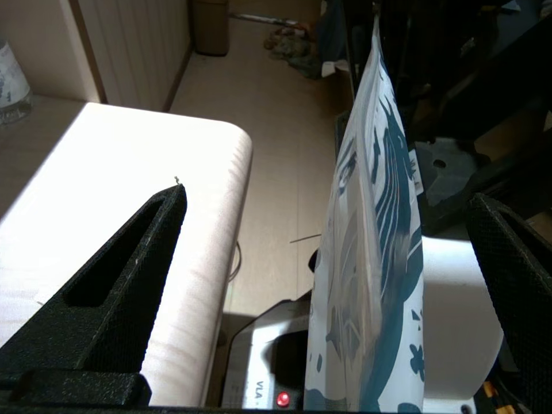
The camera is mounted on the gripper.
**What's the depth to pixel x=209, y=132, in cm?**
46.0 centimeters

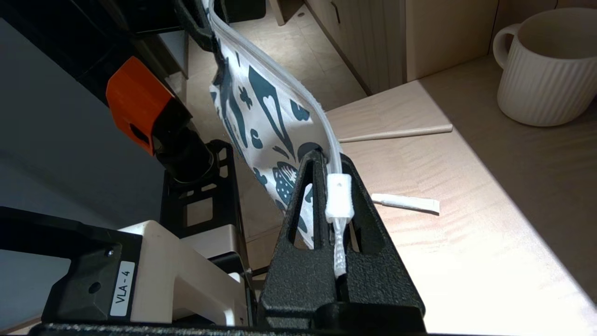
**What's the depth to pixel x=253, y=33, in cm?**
240.8 centimeters

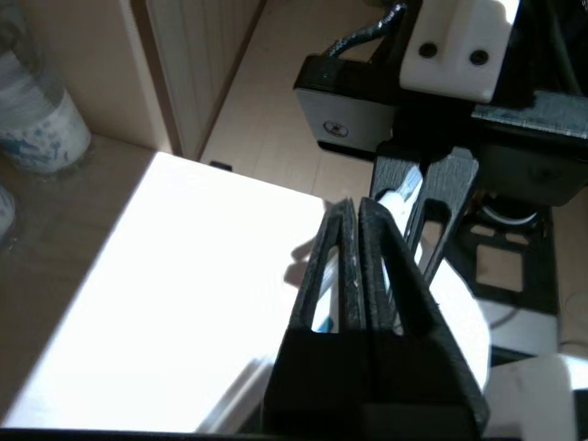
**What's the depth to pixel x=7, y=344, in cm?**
31.5 centimeters

